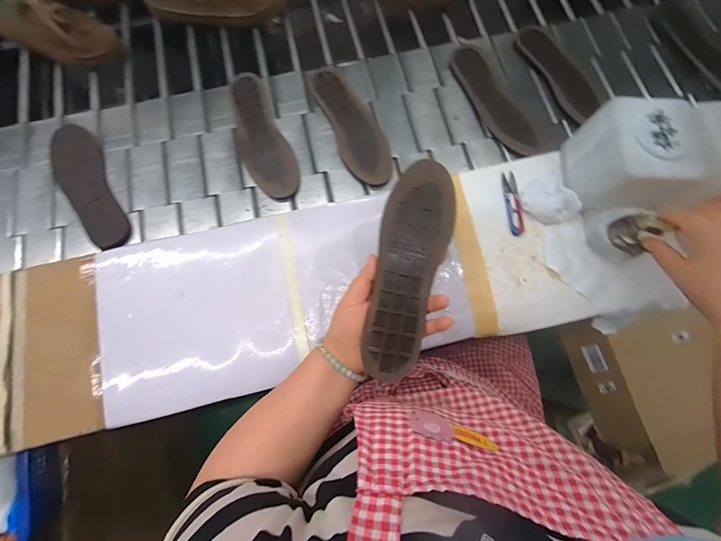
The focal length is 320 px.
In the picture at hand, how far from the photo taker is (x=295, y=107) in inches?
23.36

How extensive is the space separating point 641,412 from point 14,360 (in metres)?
1.01

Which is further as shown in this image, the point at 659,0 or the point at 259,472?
the point at 659,0

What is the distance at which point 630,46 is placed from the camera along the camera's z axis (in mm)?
629

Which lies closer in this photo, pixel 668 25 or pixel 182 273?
pixel 182 273

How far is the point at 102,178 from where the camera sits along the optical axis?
554mm

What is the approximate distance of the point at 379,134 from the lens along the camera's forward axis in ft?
1.90

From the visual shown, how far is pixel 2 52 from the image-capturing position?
24.85 inches

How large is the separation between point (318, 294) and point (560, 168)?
0.42 metres

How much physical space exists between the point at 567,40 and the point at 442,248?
0.57 meters

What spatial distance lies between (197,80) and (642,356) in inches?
38.32

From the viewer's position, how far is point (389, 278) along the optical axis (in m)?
0.35

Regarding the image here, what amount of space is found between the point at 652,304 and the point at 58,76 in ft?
3.55

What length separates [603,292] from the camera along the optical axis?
1.534ft

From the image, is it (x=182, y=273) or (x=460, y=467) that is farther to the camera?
(x=182, y=273)

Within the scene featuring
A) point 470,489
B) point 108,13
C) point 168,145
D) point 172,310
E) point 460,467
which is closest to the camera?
point 470,489

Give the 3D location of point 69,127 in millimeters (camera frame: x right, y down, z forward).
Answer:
(-519, -255, 574)

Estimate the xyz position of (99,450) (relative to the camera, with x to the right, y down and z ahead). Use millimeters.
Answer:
(-577, 397, 710)

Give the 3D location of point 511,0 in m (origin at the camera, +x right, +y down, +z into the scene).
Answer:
(0.312, -0.557, 0.663)

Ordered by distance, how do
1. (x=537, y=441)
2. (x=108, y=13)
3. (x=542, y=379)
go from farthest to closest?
(x=542, y=379) → (x=108, y=13) → (x=537, y=441)

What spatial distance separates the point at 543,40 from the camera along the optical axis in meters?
0.61

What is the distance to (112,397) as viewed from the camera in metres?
0.43

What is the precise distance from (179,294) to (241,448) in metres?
0.26
